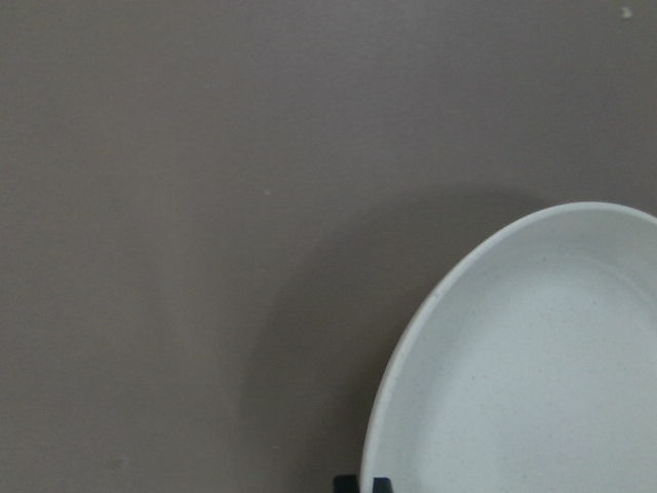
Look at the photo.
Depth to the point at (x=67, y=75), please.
16.4 cm
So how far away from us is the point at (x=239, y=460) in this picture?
16.9 cm
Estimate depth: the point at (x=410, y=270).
19.2 cm
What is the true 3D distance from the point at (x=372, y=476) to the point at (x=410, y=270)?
7.7 cm
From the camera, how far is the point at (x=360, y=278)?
18.6 cm
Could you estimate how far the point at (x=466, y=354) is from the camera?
18.1 cm
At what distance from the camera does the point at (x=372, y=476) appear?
15.8 cm
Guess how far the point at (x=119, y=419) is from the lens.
15.9 cm
